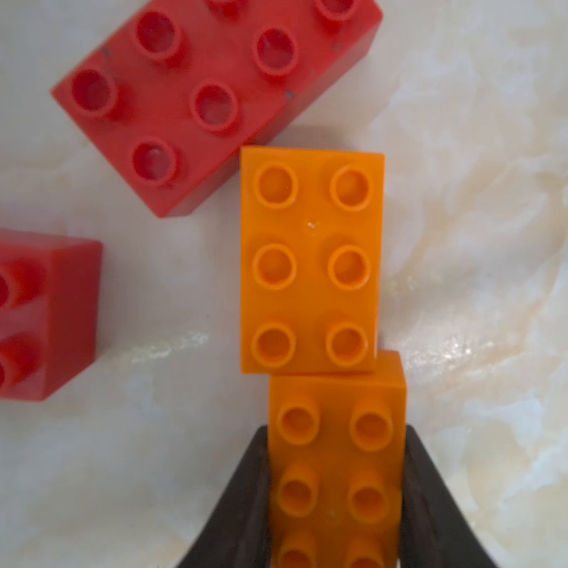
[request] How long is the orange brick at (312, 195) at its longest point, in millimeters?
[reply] 43 millimeters.
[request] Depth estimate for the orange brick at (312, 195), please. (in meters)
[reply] 0.071 meters.
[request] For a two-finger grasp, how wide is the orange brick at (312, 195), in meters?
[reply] 0.028 meters.
